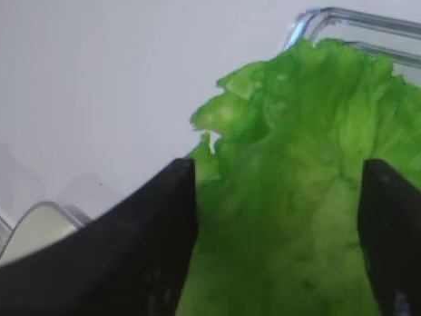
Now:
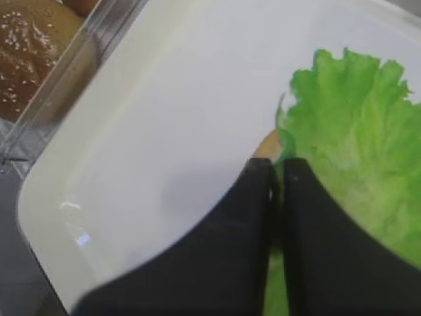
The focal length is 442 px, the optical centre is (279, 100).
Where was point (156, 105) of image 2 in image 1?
out of view
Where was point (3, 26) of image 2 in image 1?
out of view
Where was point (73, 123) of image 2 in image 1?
out of view
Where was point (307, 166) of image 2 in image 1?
on the gripper
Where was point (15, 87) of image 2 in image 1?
out of view
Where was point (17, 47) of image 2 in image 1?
out of view
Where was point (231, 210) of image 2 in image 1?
on the gripper
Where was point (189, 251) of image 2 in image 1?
on the gripper
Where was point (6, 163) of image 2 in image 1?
out of view
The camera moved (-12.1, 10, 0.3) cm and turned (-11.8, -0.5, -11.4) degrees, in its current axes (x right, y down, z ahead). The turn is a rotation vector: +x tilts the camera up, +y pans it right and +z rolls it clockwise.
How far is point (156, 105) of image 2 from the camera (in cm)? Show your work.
Same point in image 1: out of view, so can't triangulate
Depth by eye: about 29.8 cm
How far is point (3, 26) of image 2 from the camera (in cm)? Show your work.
Same point in image 1: out of view, so can't triangulate
Depth by eye: about 29.6 cm
